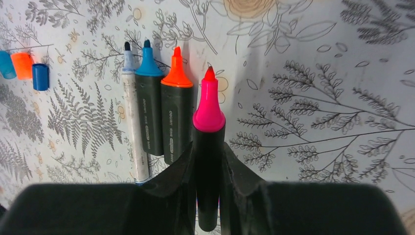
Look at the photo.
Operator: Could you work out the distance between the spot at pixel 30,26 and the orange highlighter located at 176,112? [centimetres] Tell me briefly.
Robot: approx 23.7 centimetres
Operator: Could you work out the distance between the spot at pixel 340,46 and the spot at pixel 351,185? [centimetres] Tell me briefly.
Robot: approx 10.9 centimetres
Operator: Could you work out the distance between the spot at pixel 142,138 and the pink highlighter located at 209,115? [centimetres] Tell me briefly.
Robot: approx 12.2 centimetres
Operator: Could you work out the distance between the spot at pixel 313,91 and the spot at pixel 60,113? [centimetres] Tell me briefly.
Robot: approx 30.1 centimetres
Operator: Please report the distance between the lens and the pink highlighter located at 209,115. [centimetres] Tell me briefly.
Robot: Estimated at 9.6 centimetres.
